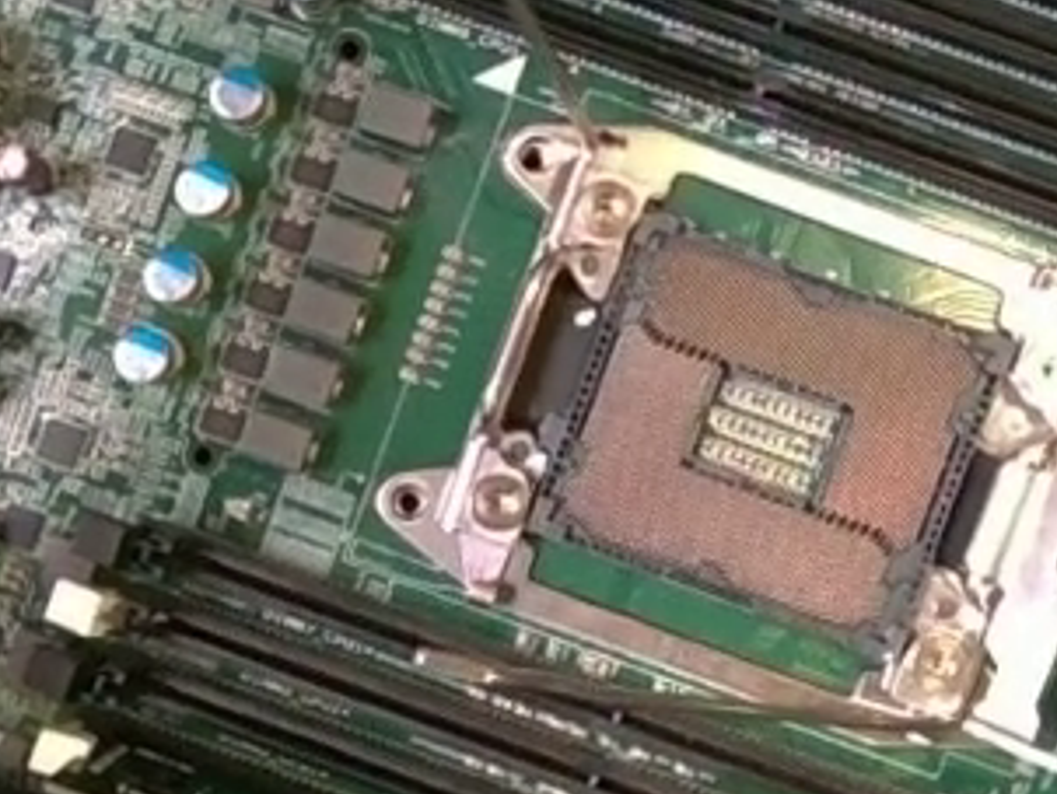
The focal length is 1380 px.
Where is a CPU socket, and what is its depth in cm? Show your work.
Position in the image: (820, 456)
Edges: (688, 681), (858, 200)
Size in pixels = √((858 − 688)² + (681 − 200)²) = 510 px
Physical size ≈ 7.7 cm
Distance from the camera = focal length × physical size / size in pixels = 1380 × 7.7 / 510 = 20.8 cm
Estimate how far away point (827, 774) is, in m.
0.21
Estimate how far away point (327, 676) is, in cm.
20.8
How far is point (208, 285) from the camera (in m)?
0.21
